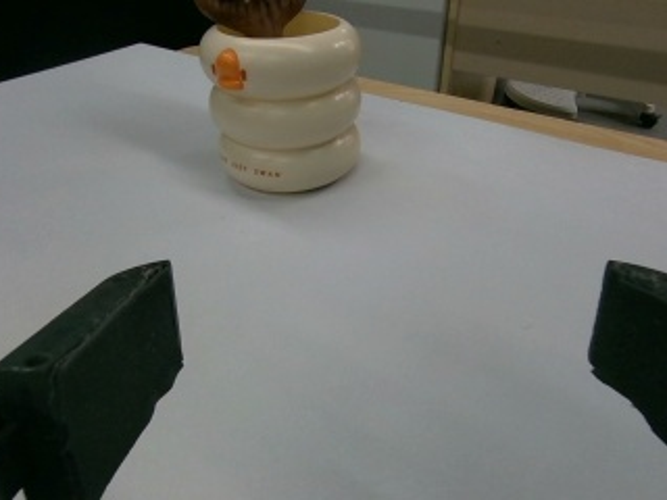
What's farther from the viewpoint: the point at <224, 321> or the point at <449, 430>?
the point at <224, 321>
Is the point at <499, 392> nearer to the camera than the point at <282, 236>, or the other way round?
the point at <499, 392>
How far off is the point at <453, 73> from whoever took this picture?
about 147.7cm
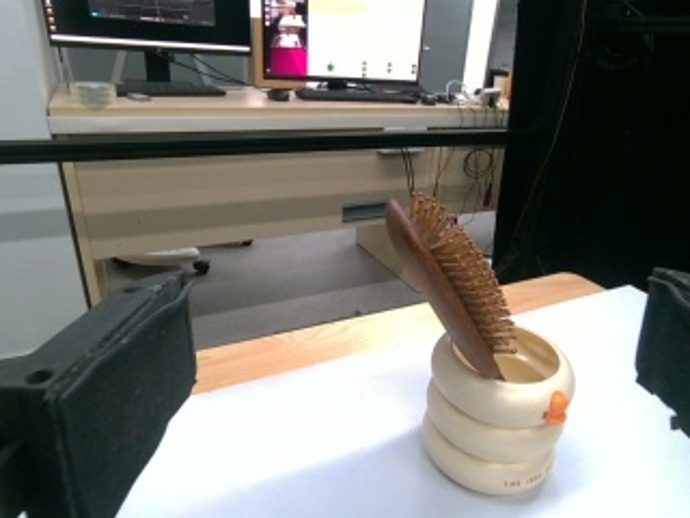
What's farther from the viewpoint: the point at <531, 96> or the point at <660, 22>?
the point at <531, 96>
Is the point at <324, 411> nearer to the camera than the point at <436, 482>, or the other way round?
the point at <436, 482>
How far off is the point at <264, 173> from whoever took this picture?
about 144.6cm
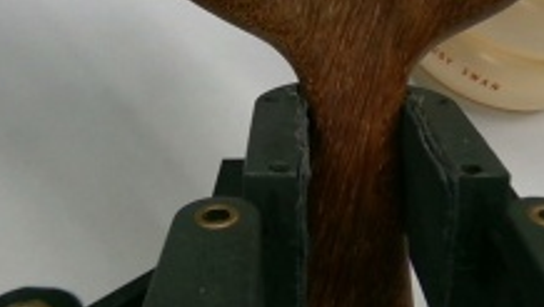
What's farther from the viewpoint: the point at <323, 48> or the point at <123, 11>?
the point at <123, 11>
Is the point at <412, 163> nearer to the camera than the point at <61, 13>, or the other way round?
the point at <412, 163>
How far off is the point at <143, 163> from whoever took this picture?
about 21.1cm
